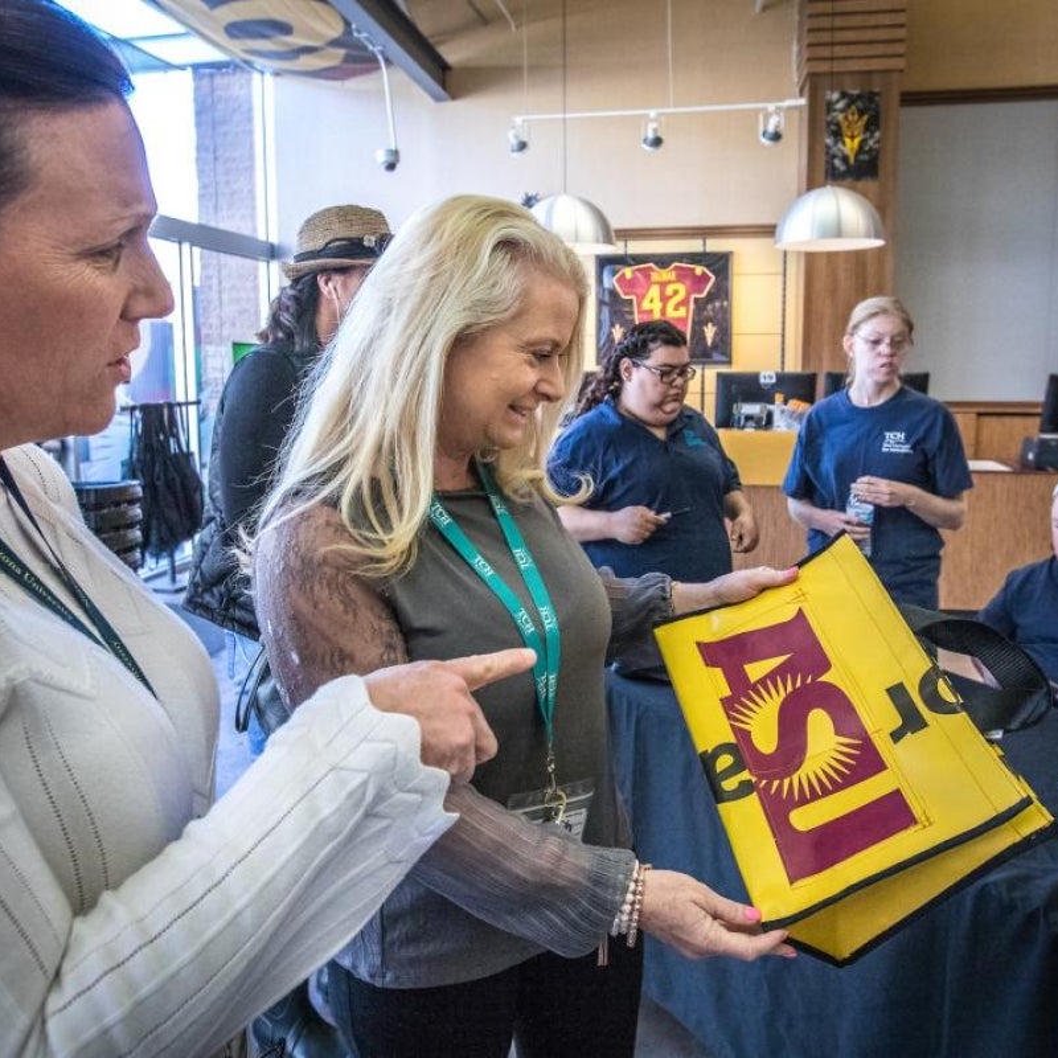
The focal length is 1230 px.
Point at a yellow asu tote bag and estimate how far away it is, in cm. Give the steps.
Location: (840, 757)
Edge pixels: (750, 602), (925, 906)
Apparent size = √((925 − 750)² + (906 − 602)²) = 351 px
Physical size ≈ 35.8 cm
Distance = focal length × physical size ÷ apparent size = 1230 × 35.8 ÷ 351 = 125.5 cm
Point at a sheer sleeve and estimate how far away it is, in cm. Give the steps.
Location: (484, 832)
Edge pixels: (262, 533), (586, 952)
Apparent size = √((586 − 262)² + (952 − 533)²) = 530 px
Physical size ≈ 51.1 cm
Distance = focal length × physical size ÷ apparent size = 1230 × 51.1 ÷ 530 = 118.6 cm
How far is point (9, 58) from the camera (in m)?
0.852
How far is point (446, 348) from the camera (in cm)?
126.8
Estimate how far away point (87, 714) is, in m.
0.865
